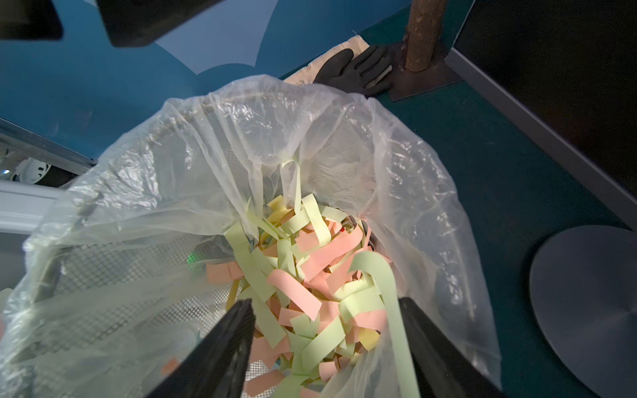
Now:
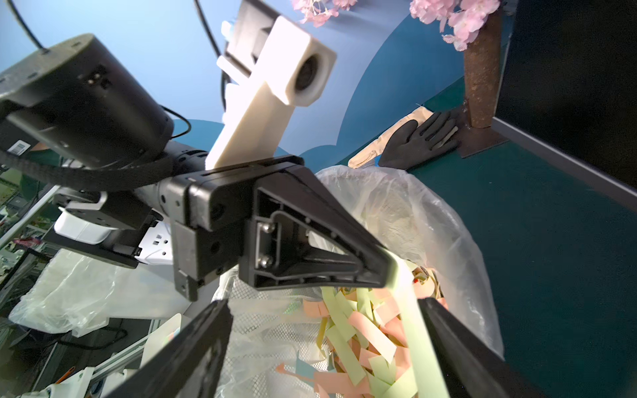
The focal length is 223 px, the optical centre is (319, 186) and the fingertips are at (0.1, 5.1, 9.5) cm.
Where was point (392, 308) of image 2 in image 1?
[318, 261]
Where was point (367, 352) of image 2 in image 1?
[288, 311]
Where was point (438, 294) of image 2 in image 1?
[365, 243]
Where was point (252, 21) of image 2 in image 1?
out of view
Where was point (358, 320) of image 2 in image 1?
[279, 278]
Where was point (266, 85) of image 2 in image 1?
out of view
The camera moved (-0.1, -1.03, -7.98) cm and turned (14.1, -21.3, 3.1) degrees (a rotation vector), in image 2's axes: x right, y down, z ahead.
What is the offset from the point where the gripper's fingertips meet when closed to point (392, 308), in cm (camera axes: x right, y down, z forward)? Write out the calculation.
Same point in image 1: (318, 261)
Lens distortion: small, but non-square pixels can throw off triangulation
Depth by eye ≈ 29.7 cm
Right of the camera ≈ 9.9 cm
Down from the camera ≈ 15.2 cm
From the fingertips = (right, down, depth) - fingertips = (9.9, 15.2, 29.7) - (0.1, 5.1, 9.5) = (9.8, 10.1, 20.2) cm
Between the fingers? no
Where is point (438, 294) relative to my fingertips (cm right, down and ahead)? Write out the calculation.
Same point in image 1: (365, 243)
Lens distortion: small
Corrected for the turn = (365, 243) rotated by (-14.1, 21.3, -3.1) degrees = (482, 319)
Shift in x = 482 - 438 = 44 px
Pixels from centre = 482 - 319 = 163 px
Depth = (focal length * move right - pixels from centre * move ahead) / shift = (223 * (-0.1) - 163 * (-7.98)) / 44 = (-22.3 - (-1300.74)) / 44 = 1278.44 / 44 = 29.1 cm
Right of the camera ≈ 15.5 cm
Down from the camera ≈ 13.1 cm
From the fingertips = (right, down, depth) - fingertips = (15.5, 13.1, 29.1) - (0.1, 5.1, 9.5) = (15.4, 8.0, 19.6) cm
Between the fingers? no
